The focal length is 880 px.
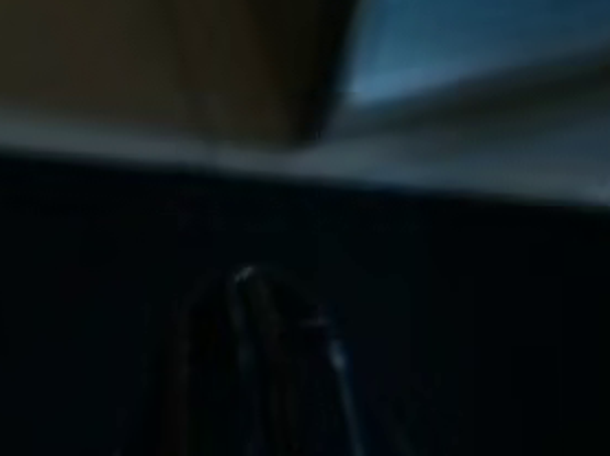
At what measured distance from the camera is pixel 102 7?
762mm

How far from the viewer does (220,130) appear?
72.0cm

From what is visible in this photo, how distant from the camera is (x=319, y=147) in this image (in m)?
0.702

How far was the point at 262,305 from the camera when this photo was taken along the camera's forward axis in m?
0.089

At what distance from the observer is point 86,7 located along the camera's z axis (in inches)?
29.99

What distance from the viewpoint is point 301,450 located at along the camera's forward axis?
7.4cm

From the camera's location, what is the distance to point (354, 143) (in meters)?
0.704

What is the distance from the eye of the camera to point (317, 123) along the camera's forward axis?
0.630 meters
